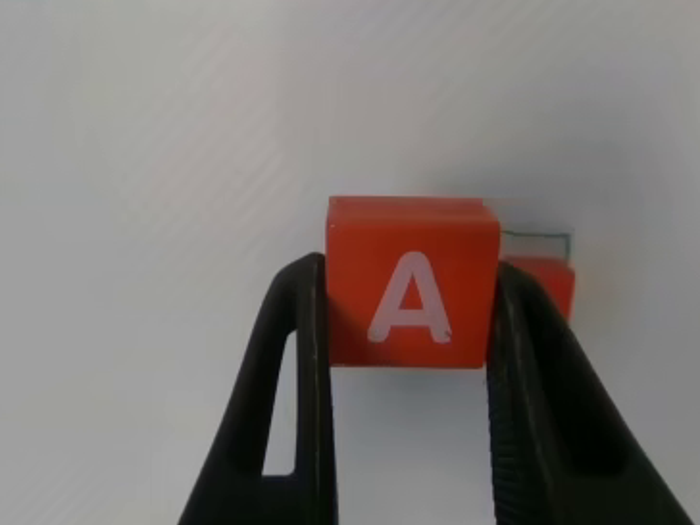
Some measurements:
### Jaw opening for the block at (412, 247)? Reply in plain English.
Just about 3 centimetres.

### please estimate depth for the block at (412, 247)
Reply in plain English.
The block at (412, 247) sits about 11 centimetres away.

